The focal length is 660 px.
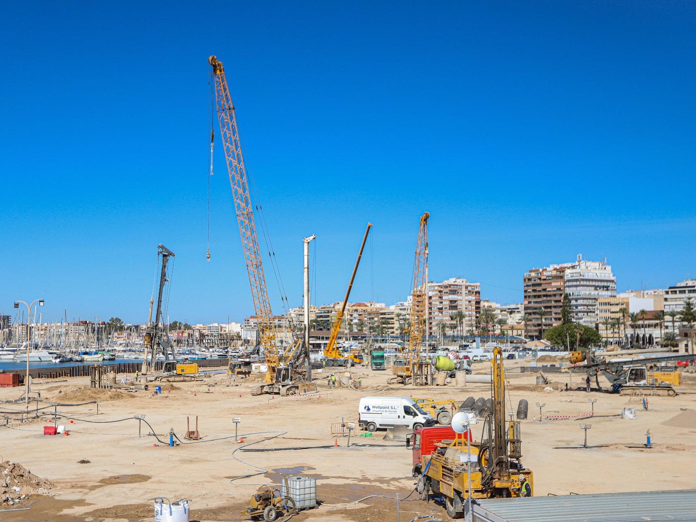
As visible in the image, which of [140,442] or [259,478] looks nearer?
[259,478]

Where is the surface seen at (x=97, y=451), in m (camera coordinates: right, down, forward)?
(-12.22, 9.27, 31.81)

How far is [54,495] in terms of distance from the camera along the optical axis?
22303 millimetres

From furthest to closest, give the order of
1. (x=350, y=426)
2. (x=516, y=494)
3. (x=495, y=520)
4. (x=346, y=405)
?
(x=346, y=405) → (x=350, y=426) → (x=516, y=494) → (x=495, y=520)

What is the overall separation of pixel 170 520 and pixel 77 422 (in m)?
29.0

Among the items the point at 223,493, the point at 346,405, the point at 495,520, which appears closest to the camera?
the point at 495,520

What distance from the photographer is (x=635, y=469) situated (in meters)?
27.4

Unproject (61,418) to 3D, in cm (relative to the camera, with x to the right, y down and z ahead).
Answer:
(-1968, 1085, 4488)

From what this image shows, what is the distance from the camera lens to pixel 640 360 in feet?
219

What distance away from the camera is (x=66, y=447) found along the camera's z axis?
33035 mm

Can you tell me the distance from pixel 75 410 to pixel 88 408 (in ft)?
3.71

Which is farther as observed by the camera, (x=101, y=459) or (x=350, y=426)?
(x=350, y=426)

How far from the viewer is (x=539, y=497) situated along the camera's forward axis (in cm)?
1308

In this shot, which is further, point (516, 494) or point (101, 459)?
point (101, 459)

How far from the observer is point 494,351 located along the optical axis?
18191 millimetres

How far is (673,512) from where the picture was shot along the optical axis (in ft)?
39.9

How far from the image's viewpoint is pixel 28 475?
2303cm

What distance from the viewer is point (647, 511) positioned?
12215 mm

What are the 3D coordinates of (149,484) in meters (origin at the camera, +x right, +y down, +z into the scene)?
(-7.41, 8.34, 24.36)

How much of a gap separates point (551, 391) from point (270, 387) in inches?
1166

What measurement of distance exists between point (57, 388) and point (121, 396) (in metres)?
17.9

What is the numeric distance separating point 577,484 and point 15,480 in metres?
19.9

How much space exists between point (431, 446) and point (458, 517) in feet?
10.3
